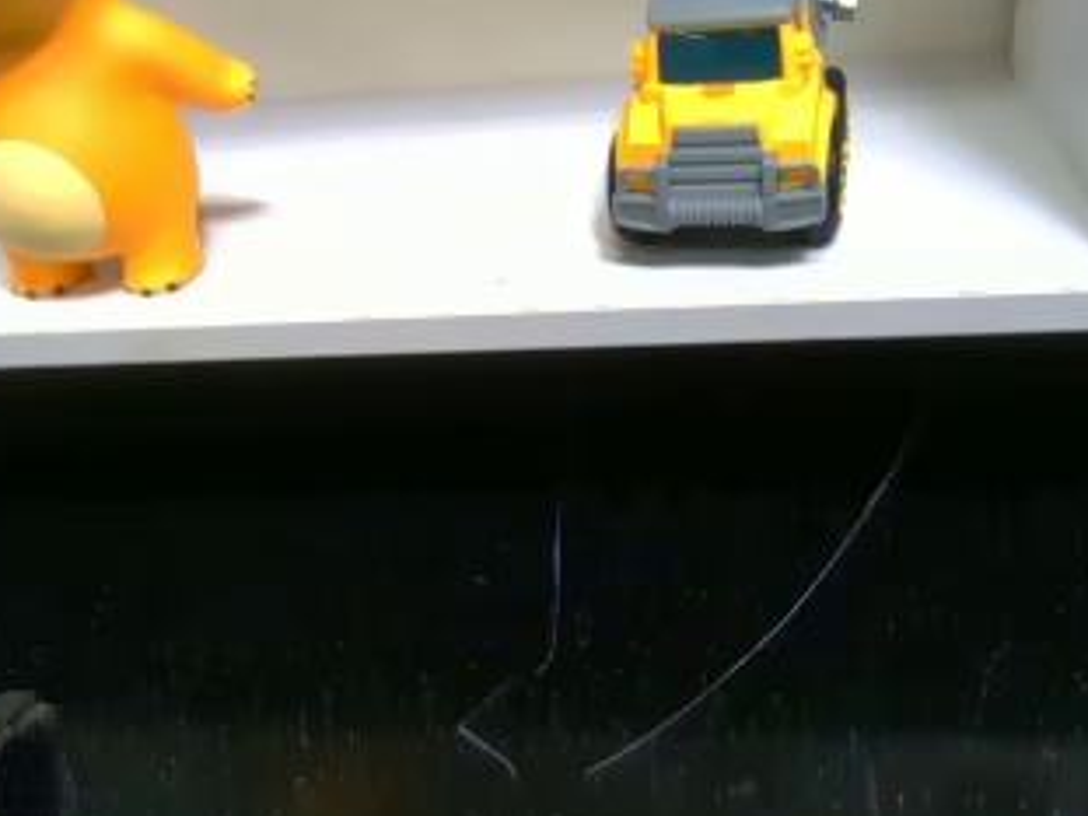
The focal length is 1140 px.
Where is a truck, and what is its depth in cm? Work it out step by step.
Pixel: (725, 166)
Edge pixels: (634, 81), (844, 95)
Apparent size = √((844 − 634)² + (95 − 81)²) = 210 px
True size ≈ 5.6 cm
Distance from the camera = focal length × true size / apparent size = 1140 × 5.6 / 210 = 30.4 cm
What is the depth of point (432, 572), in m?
0.369
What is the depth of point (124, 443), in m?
0.457
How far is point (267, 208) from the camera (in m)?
0.384
